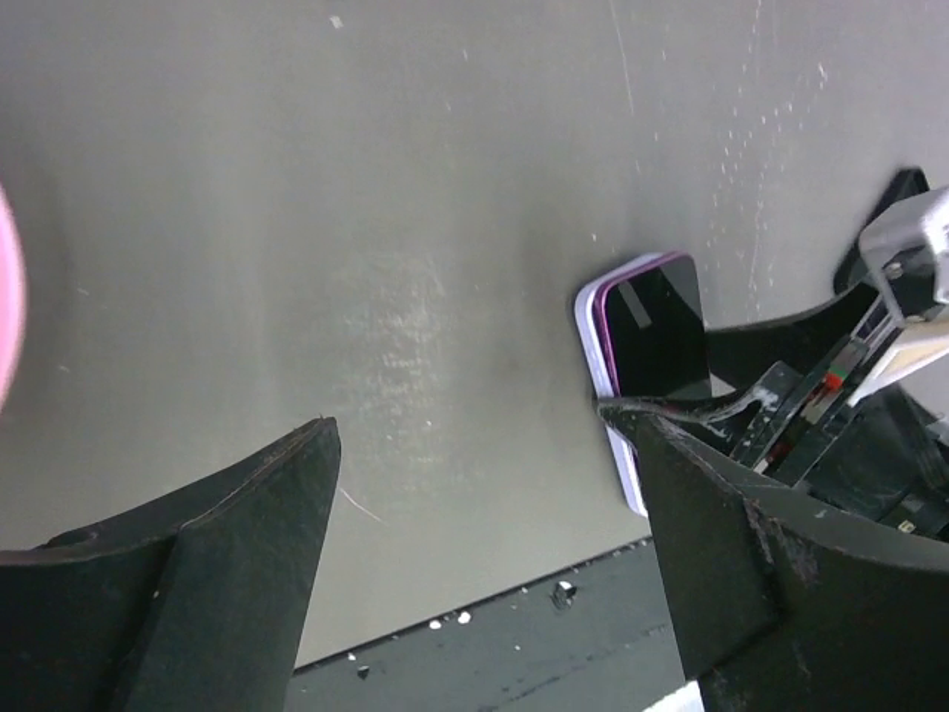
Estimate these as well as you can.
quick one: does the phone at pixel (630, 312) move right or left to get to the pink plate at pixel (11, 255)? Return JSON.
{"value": "left"}
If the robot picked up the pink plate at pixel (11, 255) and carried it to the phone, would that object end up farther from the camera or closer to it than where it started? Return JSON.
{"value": "farther"}
